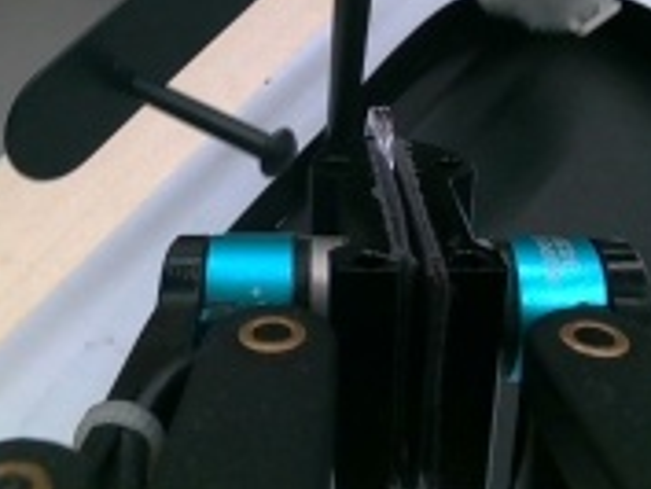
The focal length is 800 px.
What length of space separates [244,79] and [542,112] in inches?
5.83

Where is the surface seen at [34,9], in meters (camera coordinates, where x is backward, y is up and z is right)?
(-1.303, 0.397, -0.492)

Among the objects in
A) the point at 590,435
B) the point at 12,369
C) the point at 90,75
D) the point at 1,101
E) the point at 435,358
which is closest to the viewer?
the point at 590,435

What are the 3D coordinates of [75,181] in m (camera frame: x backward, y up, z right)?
(-0.380, 0.030, -0.121)

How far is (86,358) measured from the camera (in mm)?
317

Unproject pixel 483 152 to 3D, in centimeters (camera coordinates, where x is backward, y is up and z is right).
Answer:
(-35.9, 4.2, 7.1)

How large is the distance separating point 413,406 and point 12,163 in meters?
0.090

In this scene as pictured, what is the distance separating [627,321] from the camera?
7.8 centimetres

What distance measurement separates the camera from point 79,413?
306mm

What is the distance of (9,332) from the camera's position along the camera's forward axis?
32.3 centimetres

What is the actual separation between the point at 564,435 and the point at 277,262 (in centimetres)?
3.5

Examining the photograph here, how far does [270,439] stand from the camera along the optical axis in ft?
0.203

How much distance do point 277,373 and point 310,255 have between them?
0.023m

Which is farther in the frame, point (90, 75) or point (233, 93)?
point (233, 93)

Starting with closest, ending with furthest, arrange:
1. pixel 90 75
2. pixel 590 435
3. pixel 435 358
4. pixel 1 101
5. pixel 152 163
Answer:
pixel 590 435
pixel 435 358
pixel 90 75
pixel 152 163
pixel 1 101

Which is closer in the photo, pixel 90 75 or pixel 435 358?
pixel 435 358

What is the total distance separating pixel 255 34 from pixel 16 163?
29.7cm

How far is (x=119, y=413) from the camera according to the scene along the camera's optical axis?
0.071 m

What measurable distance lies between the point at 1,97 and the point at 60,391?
3.374 ft

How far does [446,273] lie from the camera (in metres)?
0.084

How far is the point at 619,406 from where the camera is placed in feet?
0.218

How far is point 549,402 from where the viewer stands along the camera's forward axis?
71 millimetres

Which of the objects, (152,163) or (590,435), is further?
(152,163)
